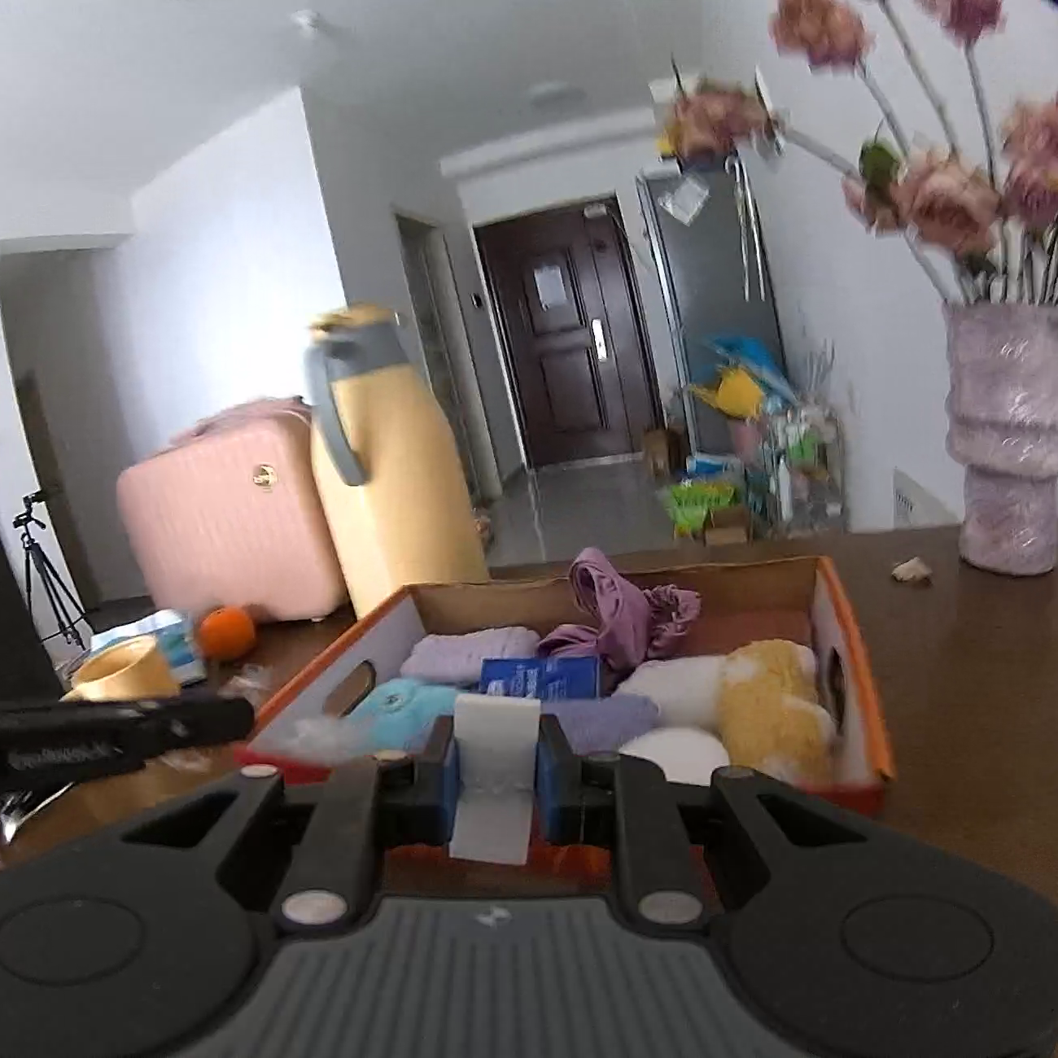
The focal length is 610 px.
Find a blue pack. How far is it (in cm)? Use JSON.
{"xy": [544, 676], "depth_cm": 36.4}
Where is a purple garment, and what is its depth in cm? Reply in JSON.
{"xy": [617, 607], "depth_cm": 35.6}
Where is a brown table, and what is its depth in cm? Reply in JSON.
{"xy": [999, 733], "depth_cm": 25.3}
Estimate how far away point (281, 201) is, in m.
2.440
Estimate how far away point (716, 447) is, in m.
2.849
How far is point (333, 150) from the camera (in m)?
2.467
